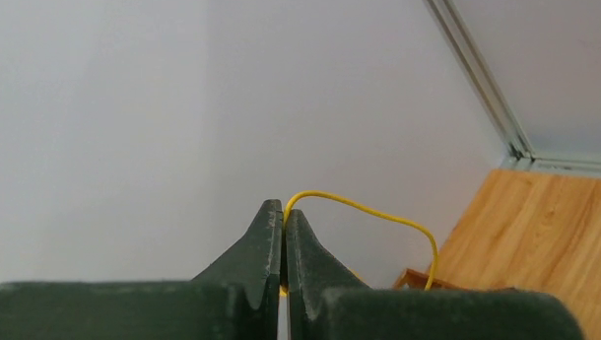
Measured from the camera, the surface at <297, 63> is 61.0 cm away.
The camera's distance to the surface at <416, 123> comes out to 74.3 cm.
The depth of the surface at <281, 105> minus the depth of the surface at <42, 242> comes out to 14.0 cm.
Judging by eye, the surface at <113, 219> is 50.1 cm from the camera.
From the lens, the surface at <404, 192> is about 74.3 cm away.
From the lens, the surface at <226, 269> is about 8.9 cm away.
